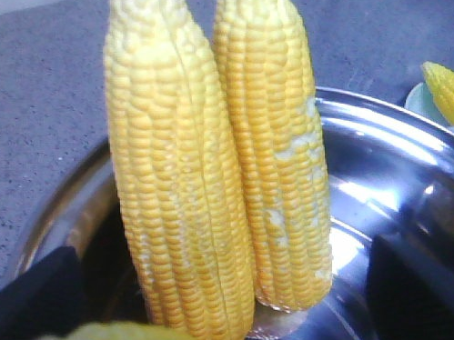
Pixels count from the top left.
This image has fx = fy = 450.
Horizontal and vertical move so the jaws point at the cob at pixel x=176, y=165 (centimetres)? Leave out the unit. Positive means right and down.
(-1.6, -1.3)

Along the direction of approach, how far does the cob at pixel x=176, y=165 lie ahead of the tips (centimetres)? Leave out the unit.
4.2

